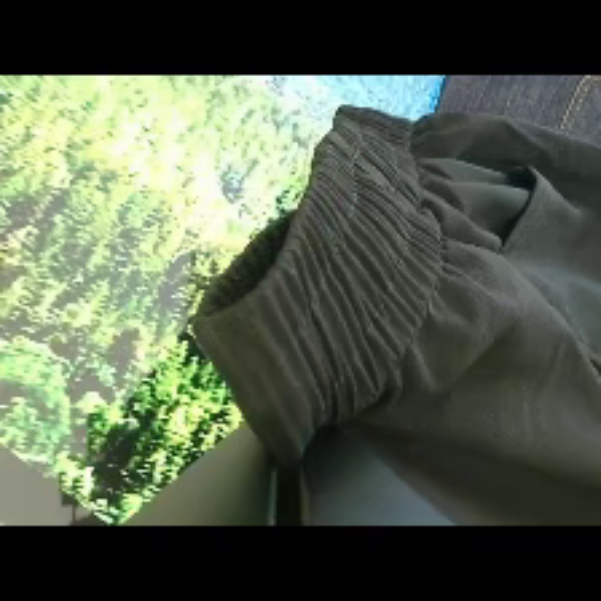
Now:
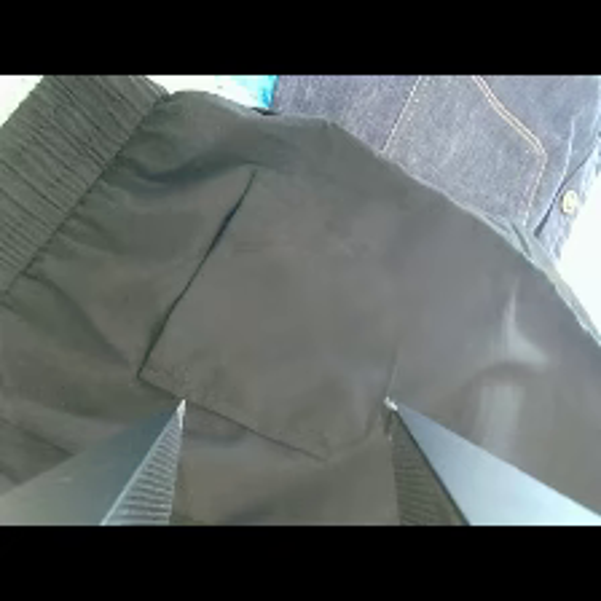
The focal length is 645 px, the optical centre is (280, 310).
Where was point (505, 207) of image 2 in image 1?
out of view
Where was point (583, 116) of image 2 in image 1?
out of view
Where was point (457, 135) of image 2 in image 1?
out of view
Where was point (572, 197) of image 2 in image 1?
out of view
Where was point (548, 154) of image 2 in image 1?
out of view
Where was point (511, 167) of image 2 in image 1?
out of view
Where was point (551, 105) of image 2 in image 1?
out of view
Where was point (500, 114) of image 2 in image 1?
out of view
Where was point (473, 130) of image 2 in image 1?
out of view
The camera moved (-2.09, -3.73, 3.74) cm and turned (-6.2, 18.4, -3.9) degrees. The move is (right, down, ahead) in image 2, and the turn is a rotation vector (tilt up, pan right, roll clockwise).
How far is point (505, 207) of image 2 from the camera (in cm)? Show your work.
In image 1: out of view, so can't triangulate
Depth by eye ≈ 48.1 cm
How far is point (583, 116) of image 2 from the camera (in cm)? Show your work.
In image 1: out of view, so can't triangulate
Depth by eye ≈ 52.4 cm
